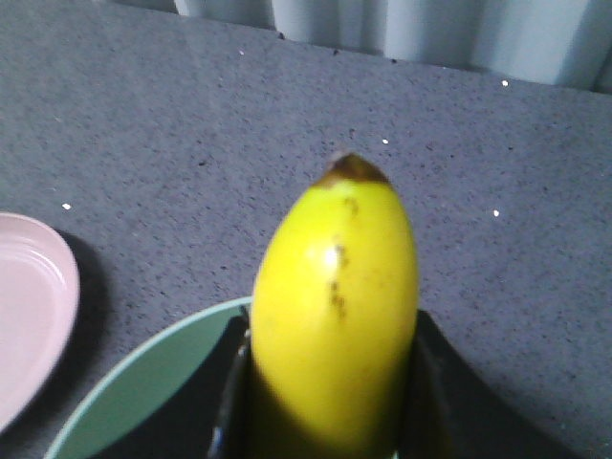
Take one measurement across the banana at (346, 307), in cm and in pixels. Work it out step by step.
Physical size ≈ 3.3 cm
Edges: (252, 304), (416, 310)
Size in pixels = sqrt((416 - 252)^2 + (310 - 304)^2) = 164 px
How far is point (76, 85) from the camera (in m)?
0.508
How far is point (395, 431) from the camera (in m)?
0.067
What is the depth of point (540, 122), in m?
0.416
